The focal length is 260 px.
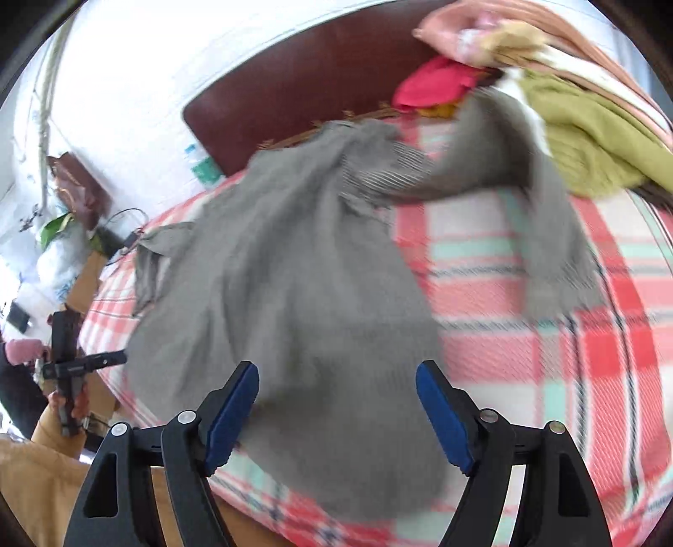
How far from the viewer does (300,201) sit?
0.927 ft

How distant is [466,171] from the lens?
8.01 inches

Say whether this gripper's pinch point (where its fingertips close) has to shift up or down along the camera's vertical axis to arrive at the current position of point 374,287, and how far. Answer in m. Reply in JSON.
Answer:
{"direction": "up", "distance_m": 0.040}

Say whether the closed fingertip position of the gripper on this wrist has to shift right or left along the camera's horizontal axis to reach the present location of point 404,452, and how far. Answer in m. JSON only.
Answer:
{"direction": "right", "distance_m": 0.038}

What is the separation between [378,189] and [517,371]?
209 mm

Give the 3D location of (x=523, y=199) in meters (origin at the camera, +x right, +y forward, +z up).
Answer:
(0.174, 0.184, 0.085)

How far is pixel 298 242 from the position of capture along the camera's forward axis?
26.4cm

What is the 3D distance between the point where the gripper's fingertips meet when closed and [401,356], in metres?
0.054

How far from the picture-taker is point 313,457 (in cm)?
14.2

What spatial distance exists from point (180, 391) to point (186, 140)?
70.2cm

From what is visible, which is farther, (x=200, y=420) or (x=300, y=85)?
(x=300, y=85)

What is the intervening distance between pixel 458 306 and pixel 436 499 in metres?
0.127

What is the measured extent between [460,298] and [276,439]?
0.533 feet

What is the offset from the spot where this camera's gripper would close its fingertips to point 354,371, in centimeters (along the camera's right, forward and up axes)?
(1.1, 3.9, -1.7)

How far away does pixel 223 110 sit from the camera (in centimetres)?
45.2

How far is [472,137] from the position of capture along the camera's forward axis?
7.09 inches

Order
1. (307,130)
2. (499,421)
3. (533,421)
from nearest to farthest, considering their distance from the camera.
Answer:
(499,421), (533,421), (307,130)

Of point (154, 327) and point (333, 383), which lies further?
point (154, 327)

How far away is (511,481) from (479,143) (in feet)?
0.854

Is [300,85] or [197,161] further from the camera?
[197,161]

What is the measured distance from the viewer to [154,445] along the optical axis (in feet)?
0.180

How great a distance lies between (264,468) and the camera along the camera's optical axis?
0.488 ft

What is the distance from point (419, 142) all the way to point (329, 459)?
1.217 ft

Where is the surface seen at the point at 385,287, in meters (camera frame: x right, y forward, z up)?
(0.038, 0.195, 0.003)

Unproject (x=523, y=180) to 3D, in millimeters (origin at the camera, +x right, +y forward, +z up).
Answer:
(186, 190, 110)

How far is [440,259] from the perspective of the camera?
0.193 meters

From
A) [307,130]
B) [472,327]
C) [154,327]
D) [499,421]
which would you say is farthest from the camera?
[307,130]
